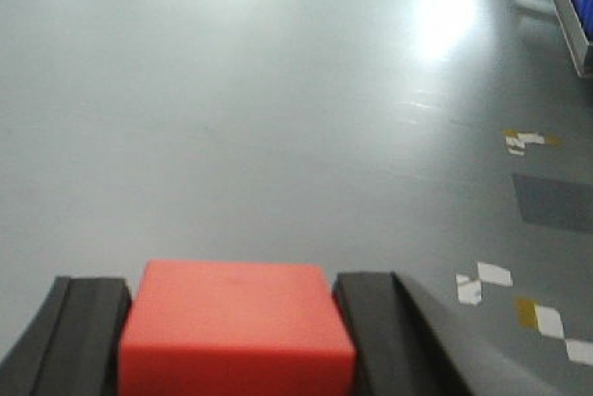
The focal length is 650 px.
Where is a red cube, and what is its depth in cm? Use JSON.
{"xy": [236, 372], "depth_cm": 9.7}
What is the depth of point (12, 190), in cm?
154.0
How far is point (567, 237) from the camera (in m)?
1.512
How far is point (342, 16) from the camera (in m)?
2.266
